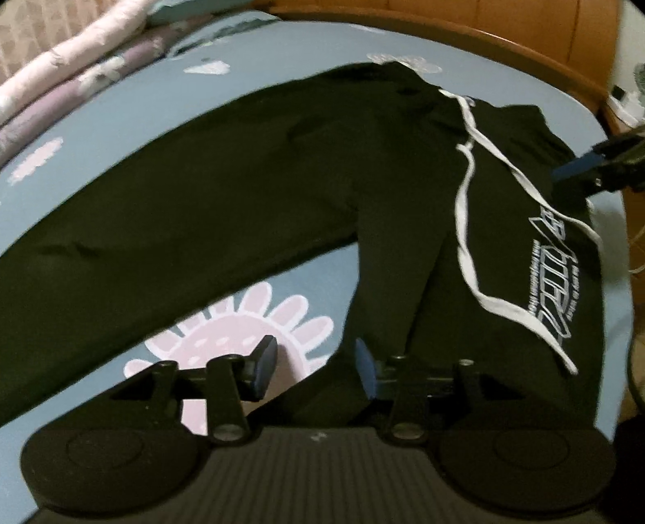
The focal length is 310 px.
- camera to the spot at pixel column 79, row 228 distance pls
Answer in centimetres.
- 22.5 cm
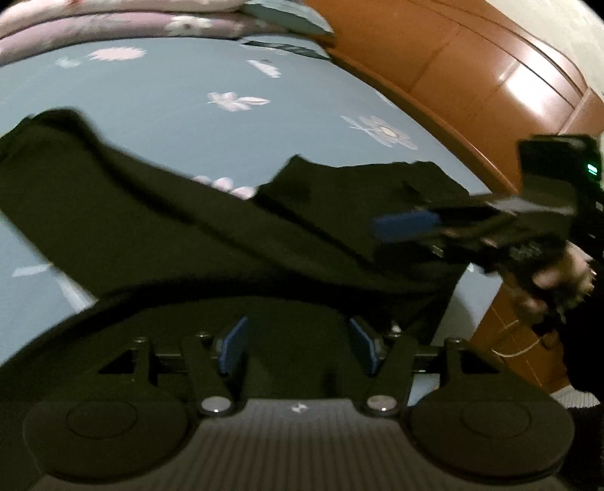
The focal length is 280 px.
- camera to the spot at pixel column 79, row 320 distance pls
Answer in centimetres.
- 14.0 cm
